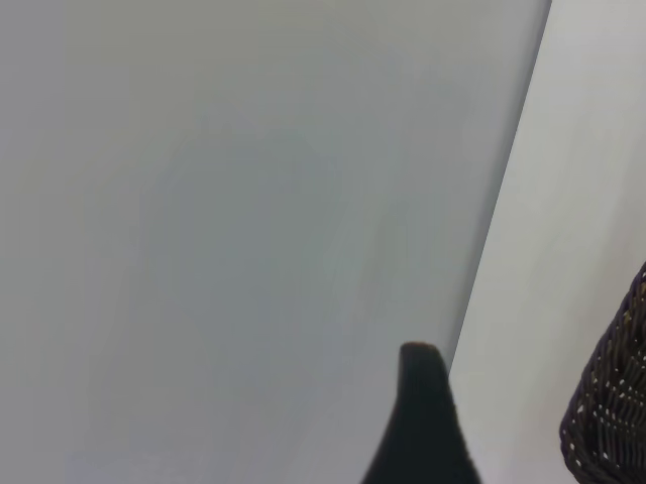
<question>distance from camera to the spot at pixel 432,422? Roughly is fine. Write numbers in words.</question>
<answer>ten centimetres</answer>
<question>distance from camera to the spot at pixel 435,439? Roughly is fine. Write numbers in words.</question>
<answer>nine centimetres</answer>
